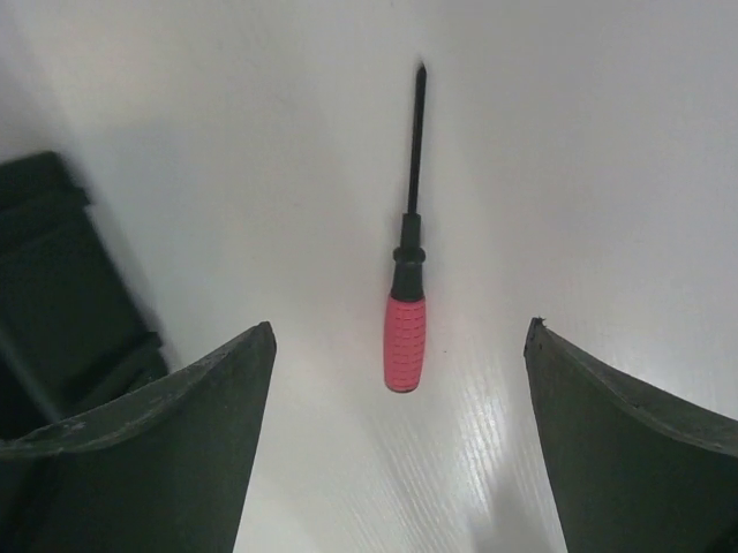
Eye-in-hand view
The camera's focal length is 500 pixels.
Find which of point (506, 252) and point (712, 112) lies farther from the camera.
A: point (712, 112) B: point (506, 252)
B
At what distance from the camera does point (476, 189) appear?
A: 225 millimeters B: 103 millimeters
A
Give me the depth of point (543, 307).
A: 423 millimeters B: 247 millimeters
B
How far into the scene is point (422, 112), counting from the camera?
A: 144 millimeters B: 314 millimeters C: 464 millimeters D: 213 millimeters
D
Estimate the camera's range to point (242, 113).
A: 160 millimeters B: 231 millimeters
B
